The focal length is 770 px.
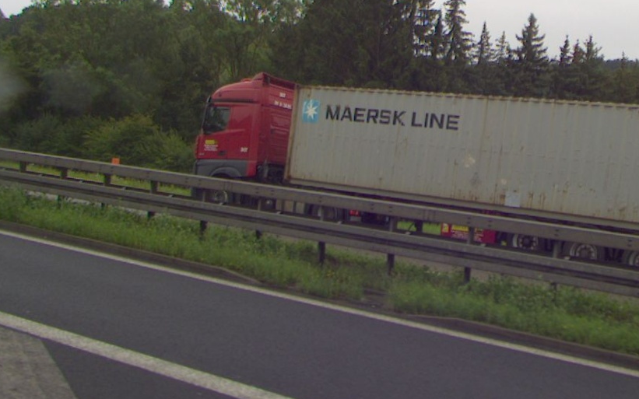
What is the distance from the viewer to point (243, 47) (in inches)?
3039

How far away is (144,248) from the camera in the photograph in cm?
1319

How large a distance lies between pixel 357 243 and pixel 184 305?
11.8 feet

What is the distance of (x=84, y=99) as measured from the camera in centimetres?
7464

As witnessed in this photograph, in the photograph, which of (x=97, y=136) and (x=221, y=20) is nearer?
(x=97, y=136)

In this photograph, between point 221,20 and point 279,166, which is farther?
point 221,20

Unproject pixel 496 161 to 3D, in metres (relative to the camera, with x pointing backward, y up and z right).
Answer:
(-17.28, 0.85, 4.09)

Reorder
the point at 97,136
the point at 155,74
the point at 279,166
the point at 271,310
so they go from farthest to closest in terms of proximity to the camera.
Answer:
1. the point at 155,74
2. the point at 97,136
3. the point at 279,166
4. the point at 271,310

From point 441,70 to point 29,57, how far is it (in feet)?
136

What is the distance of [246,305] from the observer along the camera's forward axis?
9.09 meters

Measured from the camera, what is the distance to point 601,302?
10.6 m

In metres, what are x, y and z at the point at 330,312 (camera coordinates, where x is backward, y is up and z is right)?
(-9.23, -1.29, 0.16)

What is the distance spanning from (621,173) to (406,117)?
18.0ft

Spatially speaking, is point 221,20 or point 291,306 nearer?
point 291,306

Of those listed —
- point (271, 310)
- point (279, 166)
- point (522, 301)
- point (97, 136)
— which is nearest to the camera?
point (271, 310)

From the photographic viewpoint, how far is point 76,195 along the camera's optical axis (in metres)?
15.7

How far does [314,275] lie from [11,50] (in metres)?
66.2

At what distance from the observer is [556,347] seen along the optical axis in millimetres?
8611

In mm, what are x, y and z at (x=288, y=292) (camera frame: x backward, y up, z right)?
(-11290, -1299, -413)

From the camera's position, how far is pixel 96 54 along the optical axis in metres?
69.5

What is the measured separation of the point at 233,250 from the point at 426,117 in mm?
7698

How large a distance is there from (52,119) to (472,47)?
115ft

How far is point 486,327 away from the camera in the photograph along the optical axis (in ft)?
30.3
